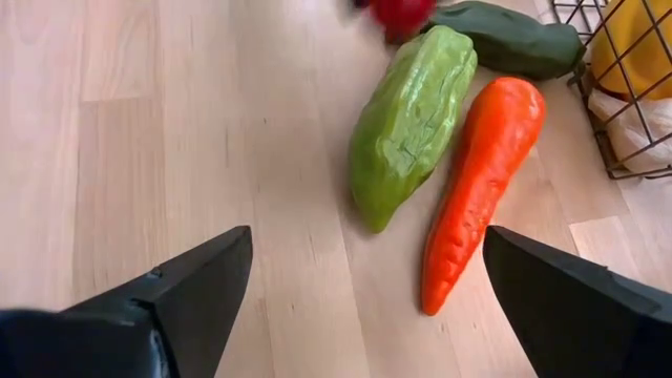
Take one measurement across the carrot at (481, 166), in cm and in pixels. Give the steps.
Real size: about 13.2 cm
Opposite edges: (422, 285), (524, 81)
Size in the image = sqrt((524 - 422)^2 + (285 - 81)^2) = 228 px
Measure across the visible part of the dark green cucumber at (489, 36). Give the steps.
Real size: about 10.5 cm
Opposite edges: (429, 20), (579, 60)
Size in the image = sqrt((579 - 429)^2 + (60 - 20)^2) = 155 px
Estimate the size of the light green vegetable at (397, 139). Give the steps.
Real size: about 11.6 cm
Opposite edges: (359, 209), (457, 33)
Size in the image = sqrt((457 - 359)^2 + (209 - 33)^2) = 201 px
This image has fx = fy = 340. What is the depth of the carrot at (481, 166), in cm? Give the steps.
Distance = focal length * real size / size in the image = 340 * 13.2 / 228 = 19.7 cm
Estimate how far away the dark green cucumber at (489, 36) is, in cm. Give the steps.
Distance = focal length * real size / size in the image = 340 * 10.5 / 155 = 23.0 cm
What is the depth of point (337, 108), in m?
0.22
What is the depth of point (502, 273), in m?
0.10
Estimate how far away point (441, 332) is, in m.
0.18
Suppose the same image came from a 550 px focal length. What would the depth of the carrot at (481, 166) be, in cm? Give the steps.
Distance = focal length * real size / size in the image = 550 * 13.2 / 228 = 31.8 cm
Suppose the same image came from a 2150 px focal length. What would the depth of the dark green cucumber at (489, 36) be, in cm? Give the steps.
Distance = focal length * real size / size in the image = 2150 * 10.5 / 155 = 145.6 cm
